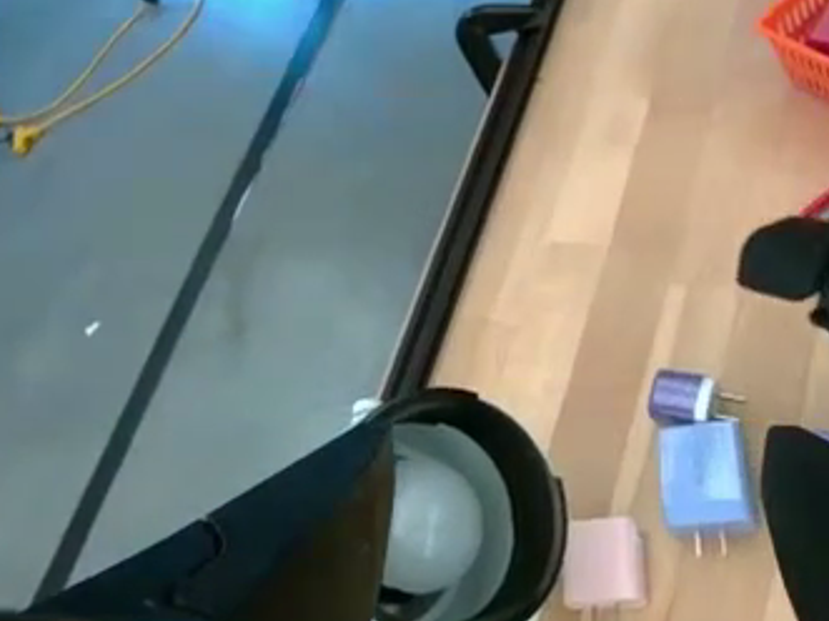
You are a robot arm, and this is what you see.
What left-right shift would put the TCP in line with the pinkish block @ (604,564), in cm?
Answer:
About 4.4 centimeters right.
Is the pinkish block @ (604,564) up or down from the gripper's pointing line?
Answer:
Shift down.
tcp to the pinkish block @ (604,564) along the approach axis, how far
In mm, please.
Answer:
Approx. 263 millimeters.
